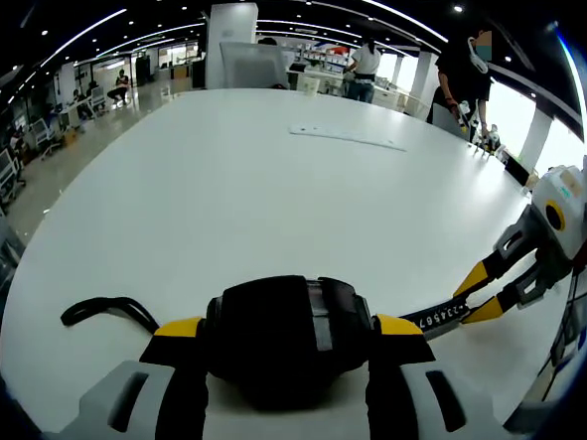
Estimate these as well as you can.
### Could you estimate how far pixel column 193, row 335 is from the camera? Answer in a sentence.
I'd say 8.0 centimeters.

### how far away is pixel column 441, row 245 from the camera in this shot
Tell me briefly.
Estimated at 23.3 centimeters.

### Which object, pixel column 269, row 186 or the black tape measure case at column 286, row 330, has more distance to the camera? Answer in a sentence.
Pixel column 269, row 186 is more distant.

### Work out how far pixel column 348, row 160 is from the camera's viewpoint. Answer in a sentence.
Its depth is about 36.5 centimeters.

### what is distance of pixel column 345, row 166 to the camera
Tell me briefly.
Around 34.5 centimeters.

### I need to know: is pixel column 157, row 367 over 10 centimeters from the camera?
no

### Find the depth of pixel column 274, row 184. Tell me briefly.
Somewhere near 28.0 centimeters.

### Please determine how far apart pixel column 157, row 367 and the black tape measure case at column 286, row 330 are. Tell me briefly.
About 5.5 centimeters apart.

